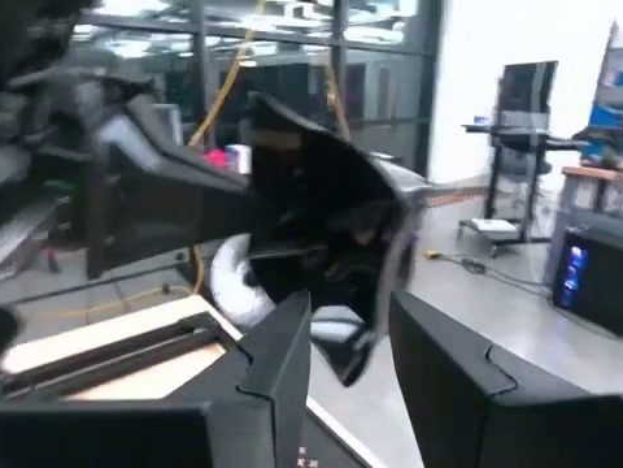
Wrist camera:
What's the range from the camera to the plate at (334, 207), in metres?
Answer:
0.161 metres
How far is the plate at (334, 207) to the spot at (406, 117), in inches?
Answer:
204.8 inches
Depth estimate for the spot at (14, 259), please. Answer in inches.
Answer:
4.6 inches
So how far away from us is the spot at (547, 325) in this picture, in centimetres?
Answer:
241.4 centimetres
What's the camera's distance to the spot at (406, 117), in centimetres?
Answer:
504.5 centimetres
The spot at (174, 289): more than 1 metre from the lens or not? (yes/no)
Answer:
Yes
